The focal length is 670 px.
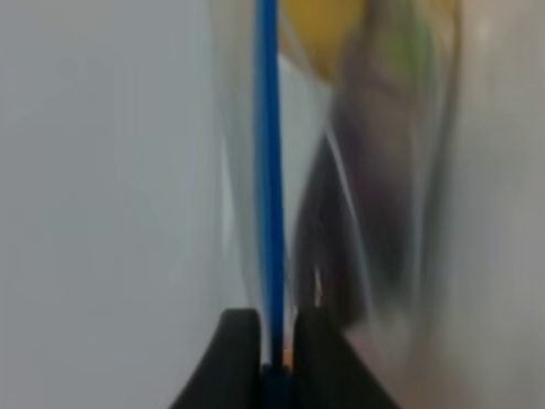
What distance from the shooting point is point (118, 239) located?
1.747ft

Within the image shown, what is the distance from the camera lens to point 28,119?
52.5 centimetres

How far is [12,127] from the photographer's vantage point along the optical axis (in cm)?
52.2

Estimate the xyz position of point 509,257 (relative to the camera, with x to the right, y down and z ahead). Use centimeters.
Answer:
(7.8, 1.7, 22.3)

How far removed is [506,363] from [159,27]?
0.421m

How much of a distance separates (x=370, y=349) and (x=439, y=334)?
0.115 ft

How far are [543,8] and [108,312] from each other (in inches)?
15.85

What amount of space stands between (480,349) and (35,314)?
0.382 metres

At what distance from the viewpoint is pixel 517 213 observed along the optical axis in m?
0.222

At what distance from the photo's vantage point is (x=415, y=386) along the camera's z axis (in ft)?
0.860

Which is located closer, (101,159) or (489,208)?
(489,208)

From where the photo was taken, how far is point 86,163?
531 millimetres

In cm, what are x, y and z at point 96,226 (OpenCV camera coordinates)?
(-13.9, 1.7, 52.9)

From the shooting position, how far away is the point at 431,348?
255mm

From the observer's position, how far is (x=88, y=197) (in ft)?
1.737

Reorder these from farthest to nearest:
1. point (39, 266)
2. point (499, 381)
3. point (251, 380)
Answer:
1. point (39, 266)
2. point (499, 381)
3. point (251, 380)

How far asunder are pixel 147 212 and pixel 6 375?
0.161 m

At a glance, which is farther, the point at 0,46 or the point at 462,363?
the point at 0,46

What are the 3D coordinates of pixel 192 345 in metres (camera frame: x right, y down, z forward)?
(-0.064, 0.114, 0.542)

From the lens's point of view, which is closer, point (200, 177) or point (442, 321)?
point (442, 321)

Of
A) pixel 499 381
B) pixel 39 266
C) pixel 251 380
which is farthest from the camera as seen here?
pixel 39 266

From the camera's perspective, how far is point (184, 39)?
1.820 ft

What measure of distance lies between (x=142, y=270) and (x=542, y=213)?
377mm
